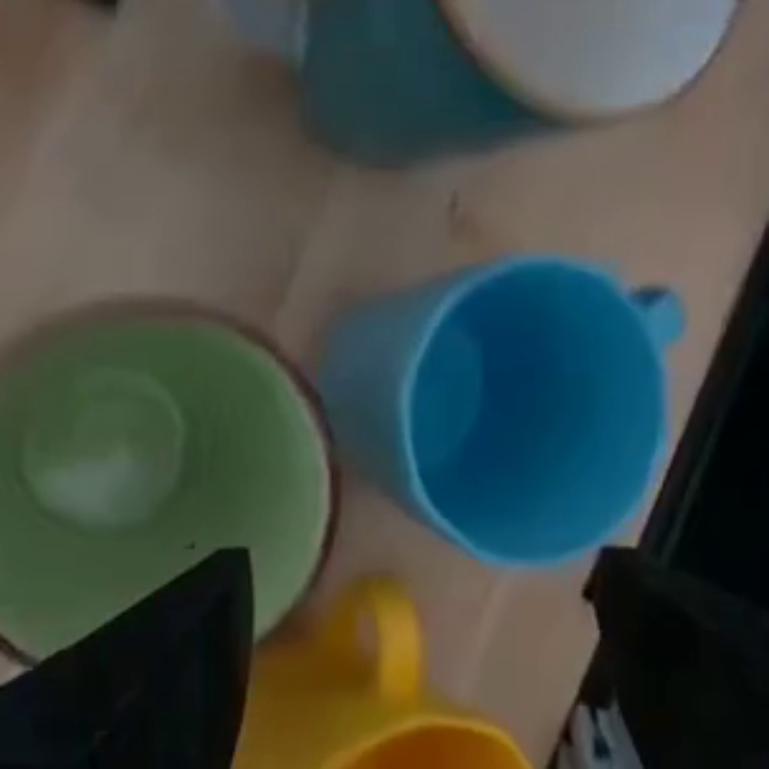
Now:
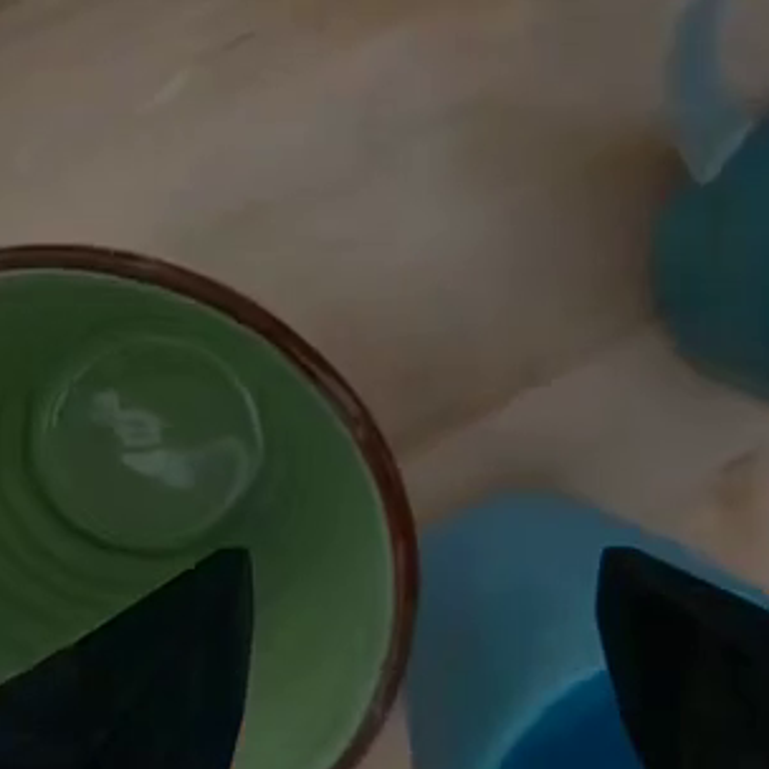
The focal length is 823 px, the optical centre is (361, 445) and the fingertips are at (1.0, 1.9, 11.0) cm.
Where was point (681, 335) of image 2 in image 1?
[359, 156]
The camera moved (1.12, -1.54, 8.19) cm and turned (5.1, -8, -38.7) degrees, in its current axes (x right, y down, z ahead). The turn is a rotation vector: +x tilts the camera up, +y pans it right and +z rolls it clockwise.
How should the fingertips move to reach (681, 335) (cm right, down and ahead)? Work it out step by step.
Match in image 1: (359, 156)
Lens distortion: small
With the camera's turn undone = (359, 156) rotated by (-5.1, 8, 38.7) degrees = (623, 324)
Disparity in x = 623 - 681 = -58 px
Pixels from centre = 623 - 361 = 262 px
Depth = (focal length * move right - pixels from centre * move ahead) / disparity = (823 * 1.12 - 262 * 8.19) / (-58) = (921.76 - 2145.78) / (-58) = -1224.02 / (-58) = 21.1 cm
Right of the camera = (x - centre x) * depth / focal length = (681 - 361) * 21.1 / 823 = 8.2 cm
Down from the camera = (y - centre y) * depth / focal length = (335 - 445) * 21.1 / 823 = -2.8 cm
Offset = (right, down, depth) - fingertips = (8.2, -2.8, 21.1) - (1.0, 1.9, 11.0) = (7.2, -4.7, 10.1) cm
Would the fingertips close on that exact spot? no
